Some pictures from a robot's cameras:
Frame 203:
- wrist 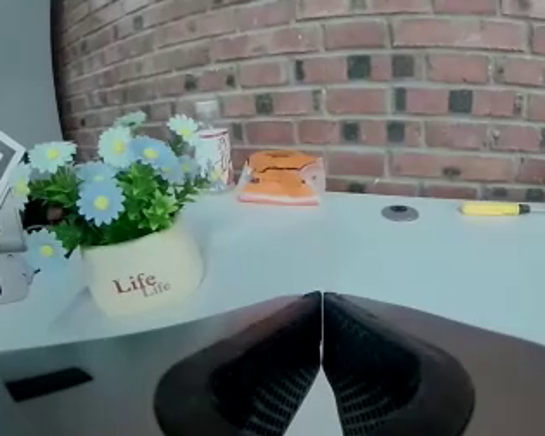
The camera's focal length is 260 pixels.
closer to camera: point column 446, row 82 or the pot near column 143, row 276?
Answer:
The pot near column 143, row 276
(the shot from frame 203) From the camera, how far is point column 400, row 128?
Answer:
Roughly 0.403 m
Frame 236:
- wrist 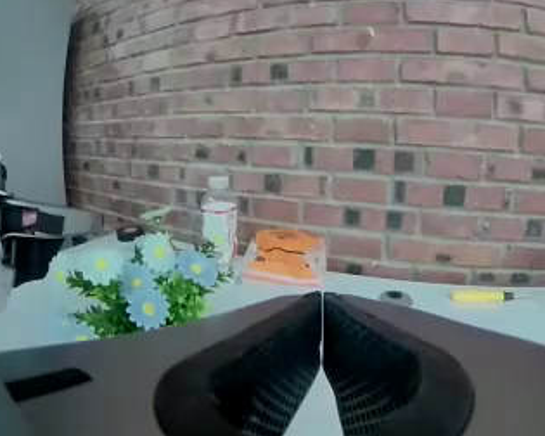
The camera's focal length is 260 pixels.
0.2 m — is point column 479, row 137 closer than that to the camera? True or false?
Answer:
False
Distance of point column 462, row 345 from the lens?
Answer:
Roughly 0.063 m
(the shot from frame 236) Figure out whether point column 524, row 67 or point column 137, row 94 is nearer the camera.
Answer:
Point column 524, row 67
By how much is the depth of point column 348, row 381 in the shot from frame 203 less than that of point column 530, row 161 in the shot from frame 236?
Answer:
0.238 m
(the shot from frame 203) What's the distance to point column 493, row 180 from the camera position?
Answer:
Roughly 0.365 m
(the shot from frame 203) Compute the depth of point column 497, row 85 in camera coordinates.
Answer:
Roughly 0.293 m
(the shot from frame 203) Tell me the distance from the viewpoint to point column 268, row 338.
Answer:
Roughly 0.082 m
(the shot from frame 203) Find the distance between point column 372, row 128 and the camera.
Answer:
Roughly 0.426 m
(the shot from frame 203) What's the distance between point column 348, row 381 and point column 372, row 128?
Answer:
Roughly 0.428 m
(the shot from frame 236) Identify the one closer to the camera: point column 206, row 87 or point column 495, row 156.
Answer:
Point column 495, row 156
